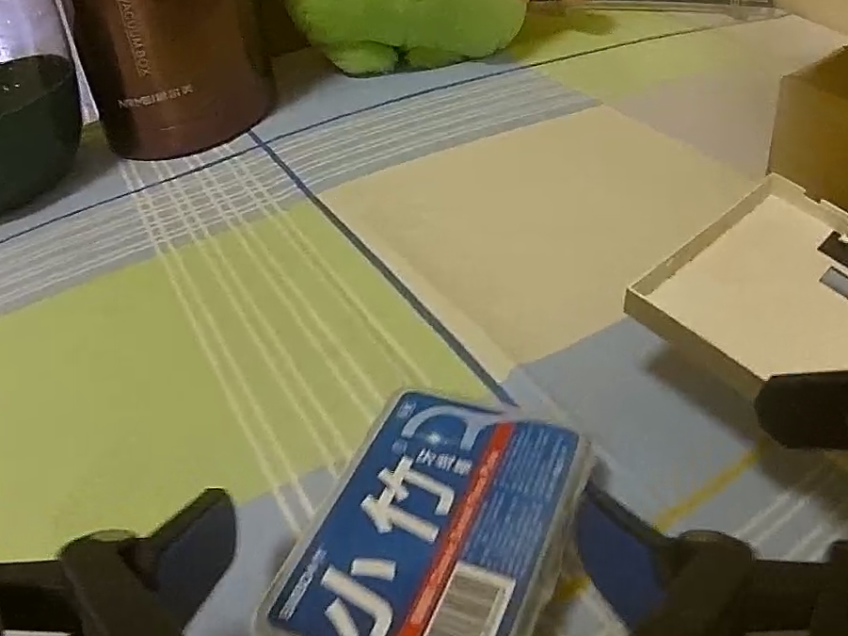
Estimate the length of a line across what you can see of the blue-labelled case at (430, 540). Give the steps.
Actual size ≈ 5.1 cm
Edges: (331, 504), (549, 585)
Apparent size = √((549 − 331)² + (585 − 504)²) = 233 px
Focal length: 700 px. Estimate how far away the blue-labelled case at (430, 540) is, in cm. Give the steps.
Distance = focal length × actual size ÷ apparent size = 700 × 5.1 ÷ 233 = 15.3 cm
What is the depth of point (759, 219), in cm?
20.8
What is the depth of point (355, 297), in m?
0.258
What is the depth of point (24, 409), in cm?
22.4
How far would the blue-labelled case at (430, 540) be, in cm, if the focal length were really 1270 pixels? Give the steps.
Distance = focal length × actual size ÷ apparent size = 1270 × 5.1 ÷ 233 = 27.8 cm
